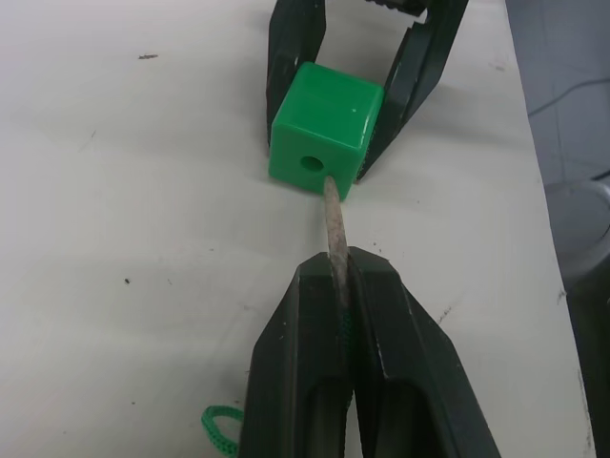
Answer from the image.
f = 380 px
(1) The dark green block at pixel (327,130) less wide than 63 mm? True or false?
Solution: true
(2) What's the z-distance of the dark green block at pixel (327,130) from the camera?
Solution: Depth: 11.3 cm.
